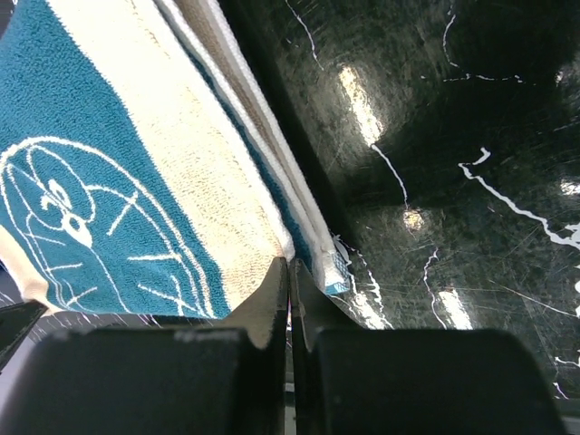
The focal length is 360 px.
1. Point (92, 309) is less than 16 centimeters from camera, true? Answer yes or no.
No.
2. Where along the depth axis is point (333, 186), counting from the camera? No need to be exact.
15 centimeters.
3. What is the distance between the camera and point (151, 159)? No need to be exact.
16 centimeters.
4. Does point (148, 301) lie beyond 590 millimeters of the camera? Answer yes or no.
No.
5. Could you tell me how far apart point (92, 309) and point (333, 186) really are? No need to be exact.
25 centimeters.
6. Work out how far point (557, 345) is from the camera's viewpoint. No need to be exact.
14 centimeters.
